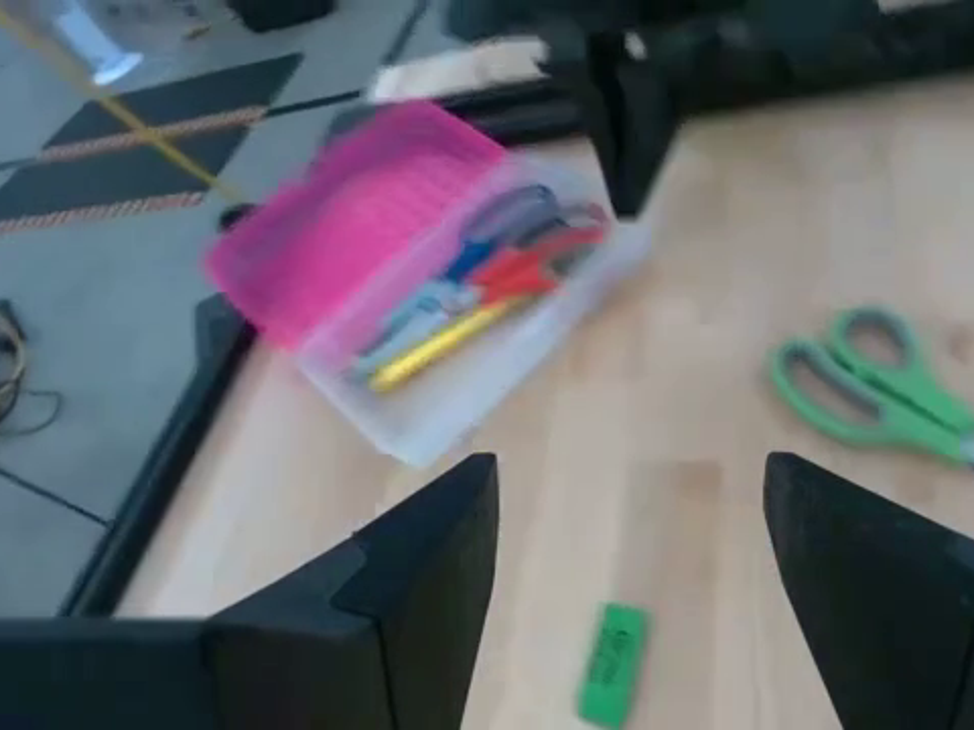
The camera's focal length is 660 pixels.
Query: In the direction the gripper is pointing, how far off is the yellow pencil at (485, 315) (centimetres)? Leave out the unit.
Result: 30.5
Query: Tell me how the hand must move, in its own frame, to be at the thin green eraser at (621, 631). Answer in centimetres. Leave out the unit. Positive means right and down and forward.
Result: 1.0, 14.9, 13.3
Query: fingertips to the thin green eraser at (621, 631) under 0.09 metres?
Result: No
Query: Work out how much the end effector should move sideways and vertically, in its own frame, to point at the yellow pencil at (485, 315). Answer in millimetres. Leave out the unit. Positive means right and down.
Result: -68, 53
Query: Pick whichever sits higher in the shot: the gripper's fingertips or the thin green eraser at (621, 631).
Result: The gripper's fingertips
